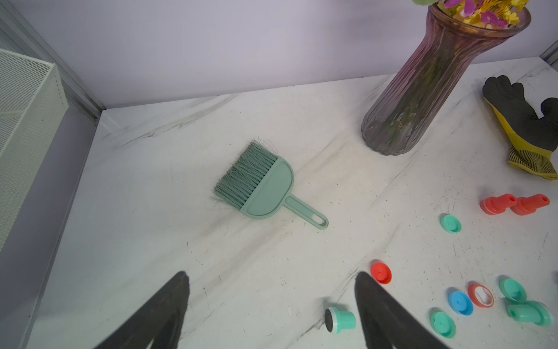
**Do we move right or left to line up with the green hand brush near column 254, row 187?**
left

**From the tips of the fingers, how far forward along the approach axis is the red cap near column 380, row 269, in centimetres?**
13.4 centimetres

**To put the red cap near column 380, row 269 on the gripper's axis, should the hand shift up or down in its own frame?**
down

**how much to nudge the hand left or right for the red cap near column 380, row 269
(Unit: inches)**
right: 6.2 inches

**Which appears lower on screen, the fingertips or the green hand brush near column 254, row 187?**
the fingertips

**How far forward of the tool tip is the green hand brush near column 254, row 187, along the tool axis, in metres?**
0.234 metres

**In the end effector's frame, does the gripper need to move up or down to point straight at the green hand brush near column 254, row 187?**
down

